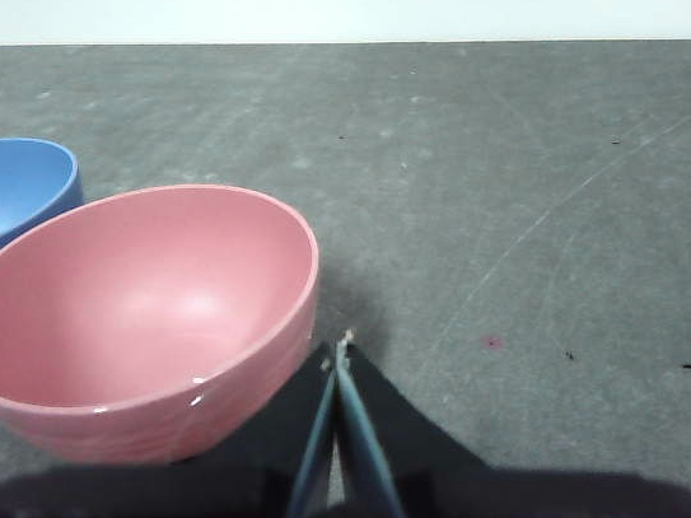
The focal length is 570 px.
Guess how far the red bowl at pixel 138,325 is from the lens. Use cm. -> 28.5 cm
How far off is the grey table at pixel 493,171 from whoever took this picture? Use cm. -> 44.7 cm
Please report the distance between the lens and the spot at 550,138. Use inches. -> 19.2 in
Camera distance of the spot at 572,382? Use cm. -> 27.6 cm
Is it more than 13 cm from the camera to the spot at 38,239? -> Yes
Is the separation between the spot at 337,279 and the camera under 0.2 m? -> No
